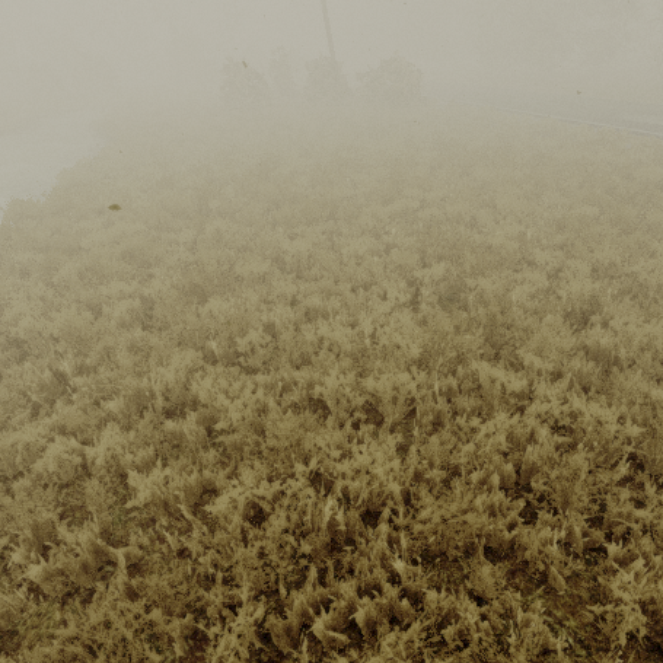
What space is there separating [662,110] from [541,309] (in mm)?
21235

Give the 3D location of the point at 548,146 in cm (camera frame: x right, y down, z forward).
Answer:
(730, -622, 1526)

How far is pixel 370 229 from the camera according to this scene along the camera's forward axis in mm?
9189

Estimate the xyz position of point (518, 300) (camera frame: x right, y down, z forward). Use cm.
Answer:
(263, -44, 647)

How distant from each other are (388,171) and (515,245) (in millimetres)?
5542

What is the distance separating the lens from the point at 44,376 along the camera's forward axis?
5417 mm

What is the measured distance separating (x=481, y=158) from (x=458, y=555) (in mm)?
12060

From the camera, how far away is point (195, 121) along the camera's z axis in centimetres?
2310

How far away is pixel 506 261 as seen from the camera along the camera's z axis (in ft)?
25.0

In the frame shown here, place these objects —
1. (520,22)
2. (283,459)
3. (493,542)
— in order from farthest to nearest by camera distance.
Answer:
(520,22) > (283,459) > (493,542)

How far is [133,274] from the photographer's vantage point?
8031 millimetres

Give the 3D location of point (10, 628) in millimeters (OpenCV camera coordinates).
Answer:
(-2263, 2099, 3432)

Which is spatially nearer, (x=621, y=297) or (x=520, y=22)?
(x=621, y=297)

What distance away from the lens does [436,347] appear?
17.3ft

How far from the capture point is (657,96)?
82.5ft

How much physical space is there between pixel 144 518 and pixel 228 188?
380 inches

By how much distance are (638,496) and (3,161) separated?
23861 mm

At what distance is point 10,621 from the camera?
11.2 ft

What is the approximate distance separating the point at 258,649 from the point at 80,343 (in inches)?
167

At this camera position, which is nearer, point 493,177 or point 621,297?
point 621,297

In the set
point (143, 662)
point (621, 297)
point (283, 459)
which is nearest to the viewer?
point (143, 662)

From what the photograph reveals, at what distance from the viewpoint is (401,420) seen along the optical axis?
500 centimetres

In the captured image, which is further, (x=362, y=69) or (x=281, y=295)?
(x=362, y=69)
